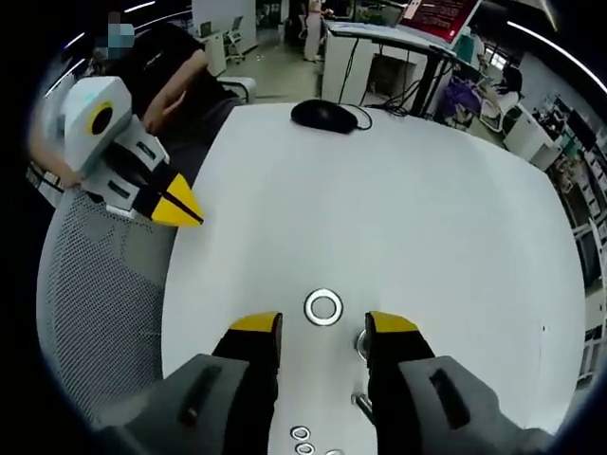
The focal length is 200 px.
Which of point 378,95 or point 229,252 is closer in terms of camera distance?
point 229,252

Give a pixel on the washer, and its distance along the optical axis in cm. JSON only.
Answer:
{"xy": [323, 308], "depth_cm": 17.7}

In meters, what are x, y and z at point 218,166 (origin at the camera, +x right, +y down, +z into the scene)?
(-0.140, -0.088, 0.260)

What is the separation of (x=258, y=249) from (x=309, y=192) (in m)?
0.091

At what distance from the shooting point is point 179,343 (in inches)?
5.78

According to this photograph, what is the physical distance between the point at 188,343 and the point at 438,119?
7.217 ft

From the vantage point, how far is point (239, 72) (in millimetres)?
2709

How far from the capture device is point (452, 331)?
162 millimetres

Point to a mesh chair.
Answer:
[104,284]

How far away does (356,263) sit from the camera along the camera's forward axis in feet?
0.654

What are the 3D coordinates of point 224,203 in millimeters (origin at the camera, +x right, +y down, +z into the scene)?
(-111, -29, 229)

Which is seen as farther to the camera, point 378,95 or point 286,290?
point 378,95

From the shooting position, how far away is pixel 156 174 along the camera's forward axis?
0.434 feet

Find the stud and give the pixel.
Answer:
[361,343]

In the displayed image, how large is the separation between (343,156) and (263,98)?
244.0cm

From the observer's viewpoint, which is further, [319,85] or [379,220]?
[319,85]

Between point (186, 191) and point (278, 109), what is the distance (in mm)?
274

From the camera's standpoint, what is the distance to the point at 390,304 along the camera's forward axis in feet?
0.589

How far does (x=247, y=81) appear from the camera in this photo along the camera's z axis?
2.356ft

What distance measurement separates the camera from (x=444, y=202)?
245 mm
